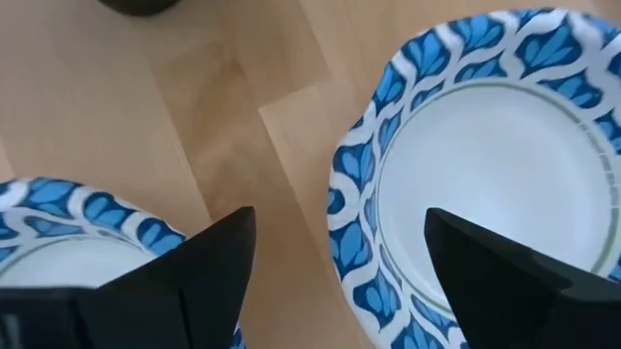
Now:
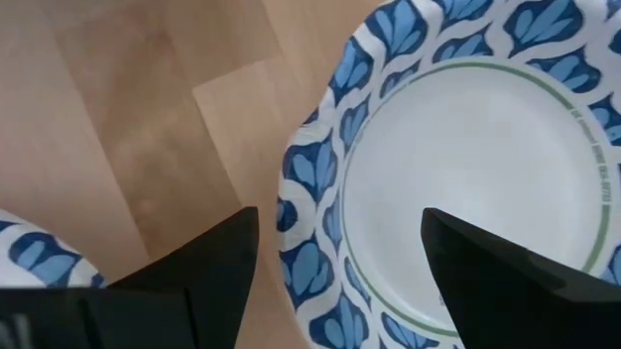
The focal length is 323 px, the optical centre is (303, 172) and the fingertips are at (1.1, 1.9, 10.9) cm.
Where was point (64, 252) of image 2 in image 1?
[174, 233]
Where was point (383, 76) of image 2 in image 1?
[413, 94]
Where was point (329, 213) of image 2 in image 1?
[368, 204]
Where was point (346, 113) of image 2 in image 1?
[383, 122]
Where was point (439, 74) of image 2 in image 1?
[461, 92]
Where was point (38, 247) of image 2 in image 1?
[156, 228]
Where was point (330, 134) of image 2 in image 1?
[372, 138]
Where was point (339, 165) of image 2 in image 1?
[376, 165]
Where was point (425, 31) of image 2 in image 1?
[448, 57]
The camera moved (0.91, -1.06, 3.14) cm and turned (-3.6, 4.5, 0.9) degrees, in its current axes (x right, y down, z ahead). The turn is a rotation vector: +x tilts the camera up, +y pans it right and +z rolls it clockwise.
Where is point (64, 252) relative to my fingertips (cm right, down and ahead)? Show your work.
Same point in image 1: (174, 233)
Lens distortion: small
Corrected for the turn = (174, 233) rotated by (3.6, -4.5, -0.9) degrees = (146, 216)
Parallax in x = 146 − 64 = 82 px
Pixels from centre = 146 − 303 = -157 px
Depth = (focal length × move right − pixels from centre × move ahead) ÷ parallax = (323 × 0.91 − (-157) × 3.14) ÷ 82 = (293.93 − (-492.98)) ÷ 82 = 786.91 ÷ 82 = 9.6 cm
Right of the camera = (x − centre x) × depth ÷ focal length = (64 − 303) × 9.6 ÷ 323 = -7.1 cm
Down from the camera = (y − centre y) × depth ÷ focal length = (252 − 172) × 9.6 ÷ 323 = 2.4 cm
Offset = (right, down, depth) − fingertips = (-7.1, 2.4, 9.6) − (1.1, 1.9, 10.9) = (-8.2, 0.5, -1.3) cm
Would closing now pinch that exact spot? no
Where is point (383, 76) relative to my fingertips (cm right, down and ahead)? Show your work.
Same point in image 1: (413, 94)
Lens distortion: small
Corrected for the turn = (413, 94) rotated by (3.6, -4.5, -0.9) degrees = (386, 73)
Parallax in x = 386 − 383 = 3 px, too small to triangulate
Estimated depth ≈ 12.6 cm
Right of the camera = (x − centre x) × depth ÷ focal length = (383 − 303) × 12.6 ÷ 323 = 3.1 cm
Down from the camera = (y − centre y) × depth ÷ focal length = (76 − 172) × 12.6 ÷ 323 = -3.7 cm
Offset = (right, down, depth) − fingertips = (3.1, -3.7, 12.6) − (1.1, 1.9, 10.9) = (2.0, -5.6, 1.7) cm
Would closing now pinch that exact spot? no
